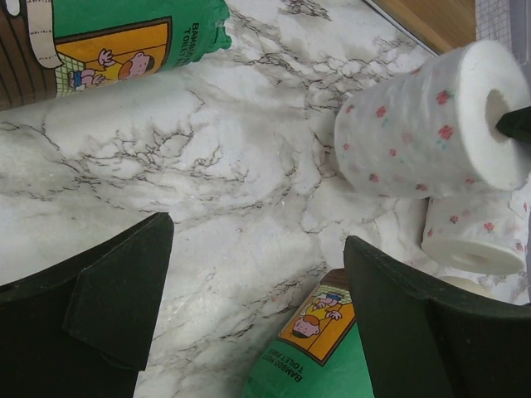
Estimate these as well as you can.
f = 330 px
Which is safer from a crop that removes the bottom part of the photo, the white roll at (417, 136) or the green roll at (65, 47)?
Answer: The green roll.
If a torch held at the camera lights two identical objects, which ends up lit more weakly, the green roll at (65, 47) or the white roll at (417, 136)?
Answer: The white roll.
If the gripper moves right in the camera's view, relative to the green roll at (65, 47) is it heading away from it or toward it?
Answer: Away from it.
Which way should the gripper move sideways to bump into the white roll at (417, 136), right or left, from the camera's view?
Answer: Right.
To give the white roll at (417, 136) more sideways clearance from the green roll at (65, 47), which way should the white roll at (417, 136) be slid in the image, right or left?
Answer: Right.
